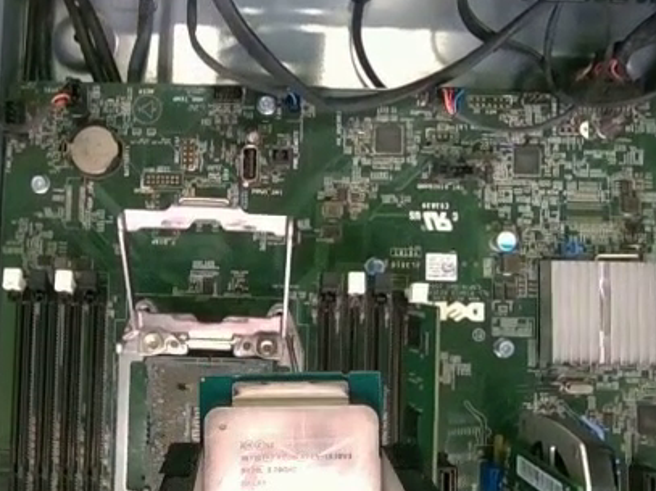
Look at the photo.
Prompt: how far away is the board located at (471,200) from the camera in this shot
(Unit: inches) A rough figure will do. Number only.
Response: 11

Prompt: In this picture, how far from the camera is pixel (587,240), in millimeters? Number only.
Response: 279

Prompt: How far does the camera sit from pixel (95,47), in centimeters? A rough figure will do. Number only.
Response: 27

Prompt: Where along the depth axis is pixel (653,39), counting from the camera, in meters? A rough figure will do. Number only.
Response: 0.27

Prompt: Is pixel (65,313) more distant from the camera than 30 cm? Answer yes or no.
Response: No

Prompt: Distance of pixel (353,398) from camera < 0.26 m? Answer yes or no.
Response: Yes

